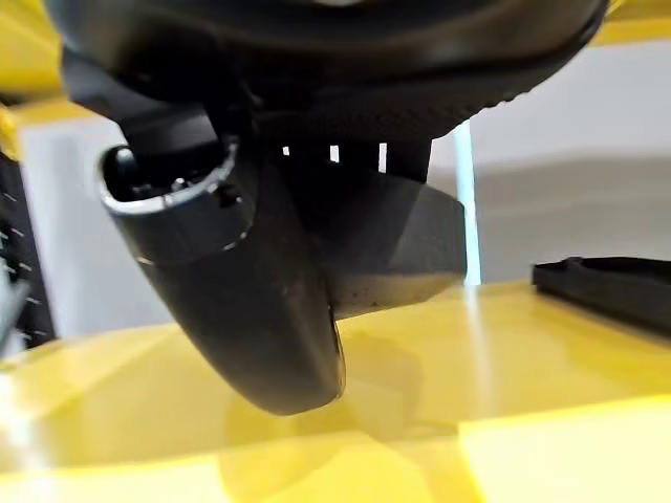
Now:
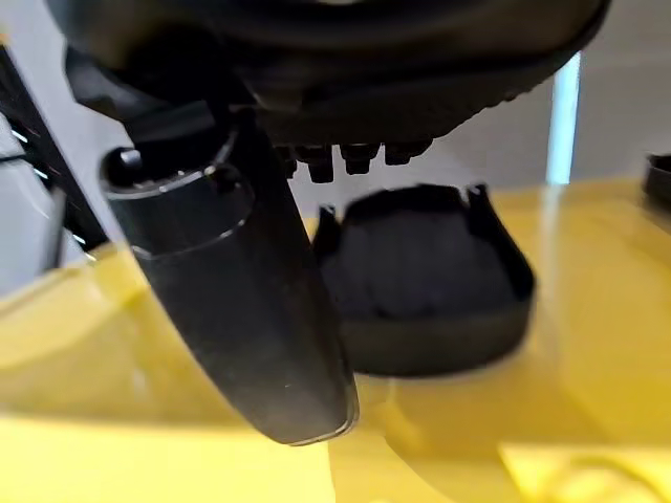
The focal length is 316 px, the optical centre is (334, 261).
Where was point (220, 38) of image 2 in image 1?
on the gripper
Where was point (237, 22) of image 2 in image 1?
on the gripper
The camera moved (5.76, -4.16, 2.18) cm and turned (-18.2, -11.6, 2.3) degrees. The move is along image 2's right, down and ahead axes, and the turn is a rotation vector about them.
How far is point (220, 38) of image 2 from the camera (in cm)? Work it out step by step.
Same point in image 1: it moves with the camera, so can't triangulate
Depth by eye ~ 4.5 cm
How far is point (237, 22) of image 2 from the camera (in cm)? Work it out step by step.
Same point in image 1: it moves with the camera, so can't triangulate
Depth by eye ~ 4.4 cm
